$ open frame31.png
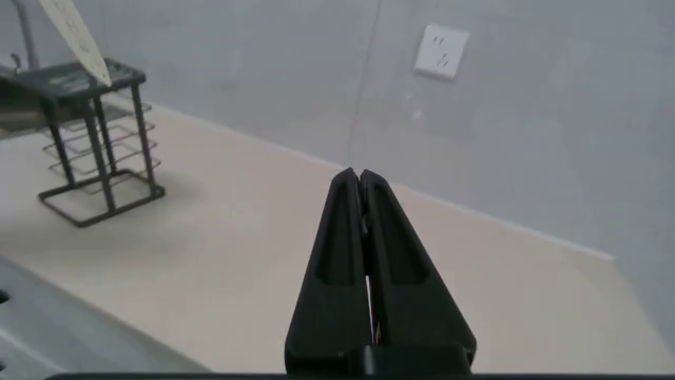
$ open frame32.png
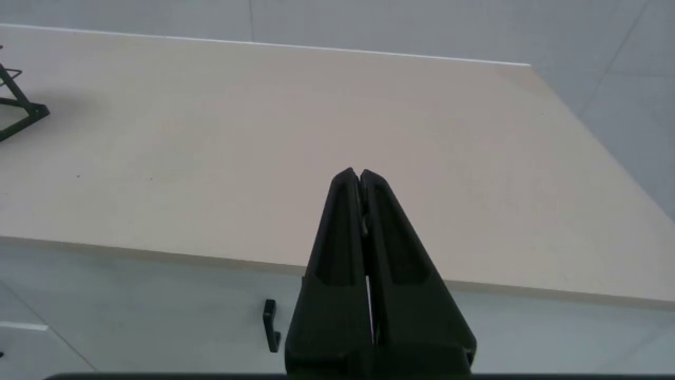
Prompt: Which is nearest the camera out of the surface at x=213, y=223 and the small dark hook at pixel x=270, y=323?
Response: surface at x=213, y=223

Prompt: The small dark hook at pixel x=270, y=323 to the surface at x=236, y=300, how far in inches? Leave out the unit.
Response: 1.9

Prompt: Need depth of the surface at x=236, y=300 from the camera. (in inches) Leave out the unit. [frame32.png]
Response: 15.7

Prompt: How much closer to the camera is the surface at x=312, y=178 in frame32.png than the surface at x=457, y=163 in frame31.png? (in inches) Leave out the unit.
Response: 15.5

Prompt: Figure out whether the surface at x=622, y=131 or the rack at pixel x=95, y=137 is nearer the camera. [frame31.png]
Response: rack at pixel x=95, y=137

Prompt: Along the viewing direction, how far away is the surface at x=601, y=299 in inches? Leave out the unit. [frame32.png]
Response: 12.6

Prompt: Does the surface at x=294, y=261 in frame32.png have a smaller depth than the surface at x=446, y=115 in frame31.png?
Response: Yep

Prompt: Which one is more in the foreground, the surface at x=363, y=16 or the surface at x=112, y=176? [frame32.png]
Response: surface at x=112, y=176

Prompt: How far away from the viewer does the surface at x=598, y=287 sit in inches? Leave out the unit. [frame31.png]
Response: 22.6

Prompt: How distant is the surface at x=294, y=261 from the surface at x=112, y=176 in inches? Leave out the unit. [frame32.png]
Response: 9.0

